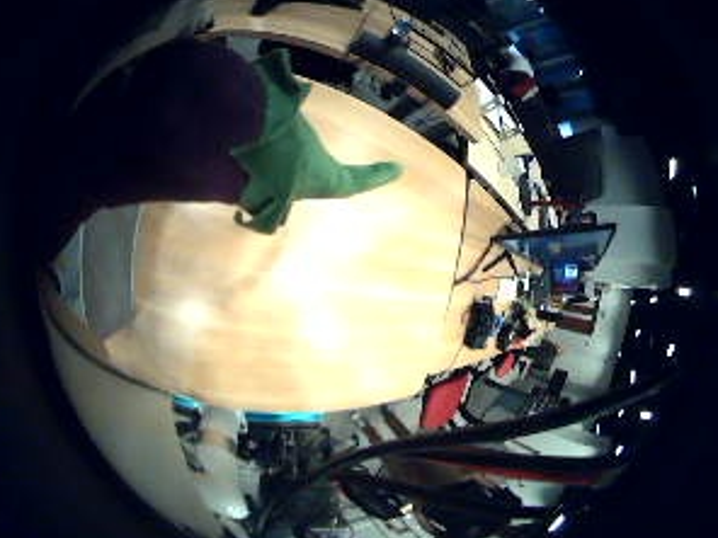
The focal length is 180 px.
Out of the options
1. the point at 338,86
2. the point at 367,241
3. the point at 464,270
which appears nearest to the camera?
the point at 367,241

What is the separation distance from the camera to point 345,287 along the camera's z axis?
14.43 inches

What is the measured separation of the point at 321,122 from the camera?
295 millimetres

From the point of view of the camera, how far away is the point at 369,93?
0.894 meters

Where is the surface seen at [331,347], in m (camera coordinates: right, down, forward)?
(-0.059, 0.167, 0.371)

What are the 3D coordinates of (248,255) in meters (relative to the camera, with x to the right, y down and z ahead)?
(-0.192, -0.019, 0.288)

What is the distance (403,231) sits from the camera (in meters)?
0.406

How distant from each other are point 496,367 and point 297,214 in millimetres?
2272

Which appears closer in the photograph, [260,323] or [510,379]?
[260,323]

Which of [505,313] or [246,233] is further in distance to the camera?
[505,313]

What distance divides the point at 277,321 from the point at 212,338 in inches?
5.38

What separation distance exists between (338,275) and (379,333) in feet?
0.567

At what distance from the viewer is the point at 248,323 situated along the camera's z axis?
0.301m

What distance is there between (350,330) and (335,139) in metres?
0.404

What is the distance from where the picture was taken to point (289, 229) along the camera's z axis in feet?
1.017

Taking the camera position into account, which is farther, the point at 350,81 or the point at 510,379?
the point at 510,379

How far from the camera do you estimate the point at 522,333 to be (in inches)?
33.65

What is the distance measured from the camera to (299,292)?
33.2 cm

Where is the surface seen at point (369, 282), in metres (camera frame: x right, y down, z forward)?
(0.023, 0.029, 0.387)

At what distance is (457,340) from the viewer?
2.060 ft

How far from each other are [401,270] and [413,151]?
12.01 inches

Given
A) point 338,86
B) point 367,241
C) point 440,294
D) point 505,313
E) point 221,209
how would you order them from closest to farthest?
point 221,209, point 367,241, point 440,294, point 505,313, point 338,86

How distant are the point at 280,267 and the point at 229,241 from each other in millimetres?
102
